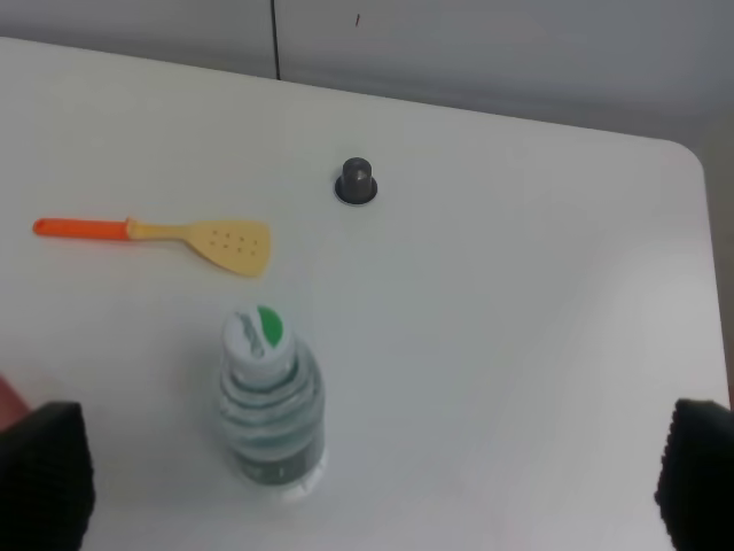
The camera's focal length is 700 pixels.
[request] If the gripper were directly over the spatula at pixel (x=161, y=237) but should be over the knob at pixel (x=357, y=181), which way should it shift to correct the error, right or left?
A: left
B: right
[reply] B: right
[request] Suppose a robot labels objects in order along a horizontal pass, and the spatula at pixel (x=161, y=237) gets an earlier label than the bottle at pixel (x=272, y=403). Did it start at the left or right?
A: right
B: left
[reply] B: left
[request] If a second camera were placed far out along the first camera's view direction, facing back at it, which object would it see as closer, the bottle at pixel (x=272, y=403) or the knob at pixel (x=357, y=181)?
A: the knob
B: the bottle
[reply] A: the knob
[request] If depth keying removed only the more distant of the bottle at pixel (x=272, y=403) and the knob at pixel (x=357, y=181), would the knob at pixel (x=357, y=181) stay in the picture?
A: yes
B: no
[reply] B: no
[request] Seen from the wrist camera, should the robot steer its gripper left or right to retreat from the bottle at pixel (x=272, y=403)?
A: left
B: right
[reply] B: right
